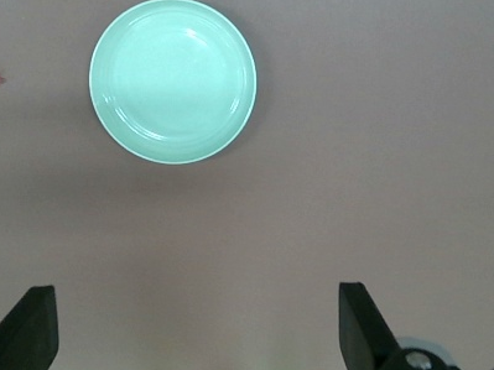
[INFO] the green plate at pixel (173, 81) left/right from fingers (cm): 5.3 to the left
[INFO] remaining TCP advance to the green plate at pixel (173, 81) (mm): 436
